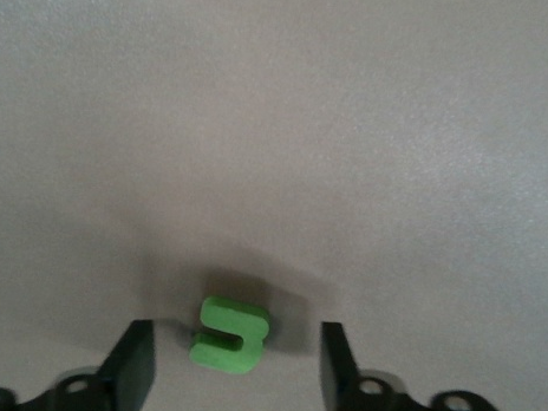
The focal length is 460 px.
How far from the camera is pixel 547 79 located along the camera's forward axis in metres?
0.155

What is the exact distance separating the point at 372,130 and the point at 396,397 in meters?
0.083

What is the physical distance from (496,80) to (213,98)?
0.096 meters

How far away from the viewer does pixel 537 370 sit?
179mm

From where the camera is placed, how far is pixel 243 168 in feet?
0.504

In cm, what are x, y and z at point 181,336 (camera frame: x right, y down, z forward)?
(-3.3, 4.7, 16.5)

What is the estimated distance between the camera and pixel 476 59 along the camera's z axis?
15.2 centimetres

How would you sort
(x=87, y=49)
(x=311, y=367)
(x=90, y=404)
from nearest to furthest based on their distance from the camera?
(x=90, y=404), (x=87, y=49), (x=311, y=367)

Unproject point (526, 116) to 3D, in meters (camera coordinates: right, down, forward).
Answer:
(0.087, -0.031, 0.157)

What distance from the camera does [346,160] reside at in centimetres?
15.6

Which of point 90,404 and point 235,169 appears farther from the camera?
point 235,169

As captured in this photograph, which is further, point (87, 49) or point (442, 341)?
point (442, 341)

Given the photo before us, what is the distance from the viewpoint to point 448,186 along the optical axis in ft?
0.526

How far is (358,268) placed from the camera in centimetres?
16.4

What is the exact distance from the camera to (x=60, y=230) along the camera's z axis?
15.3 centimetres

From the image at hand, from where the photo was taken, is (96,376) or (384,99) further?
(384,99)

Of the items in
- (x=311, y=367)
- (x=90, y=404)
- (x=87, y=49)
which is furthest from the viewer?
(x=311, y=367)

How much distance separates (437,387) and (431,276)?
4.5 cm

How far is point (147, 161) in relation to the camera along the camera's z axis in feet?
0.494

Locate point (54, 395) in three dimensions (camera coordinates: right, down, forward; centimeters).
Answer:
(-5.4, 4.7, 11.3)

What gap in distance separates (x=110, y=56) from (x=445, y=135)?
114 mm

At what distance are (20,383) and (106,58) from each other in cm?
11.9

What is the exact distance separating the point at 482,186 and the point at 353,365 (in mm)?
79
